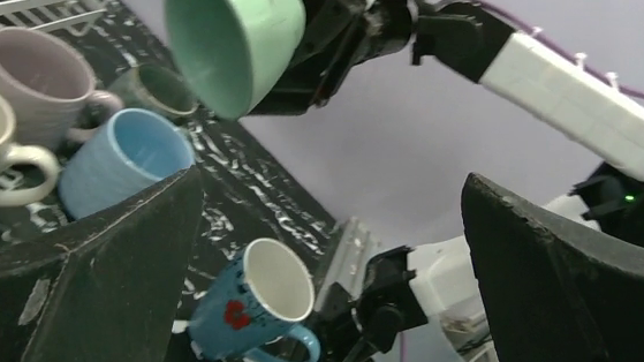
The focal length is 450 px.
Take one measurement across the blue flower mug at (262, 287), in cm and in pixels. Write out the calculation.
True span ≈ 11.2 cm
Edges: (250, 359), (271, 239)
Span in pixels = √((271 - 250)² + (359 - 239)²) = 122 px
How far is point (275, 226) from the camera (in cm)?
64.0
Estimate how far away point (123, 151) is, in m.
0.445
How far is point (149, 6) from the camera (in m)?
0.782
